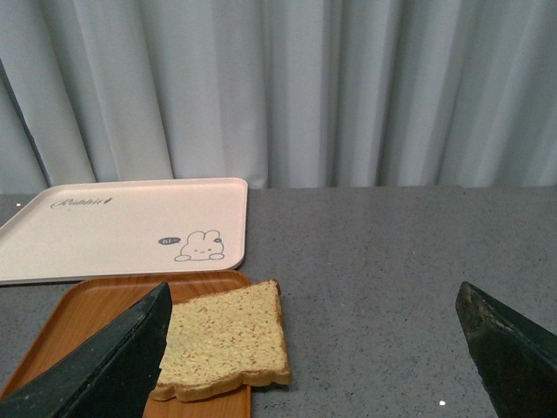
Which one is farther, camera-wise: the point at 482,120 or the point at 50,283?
The point at 482,120.
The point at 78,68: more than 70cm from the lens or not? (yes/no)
No.
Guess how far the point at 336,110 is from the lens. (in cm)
61.3cm.
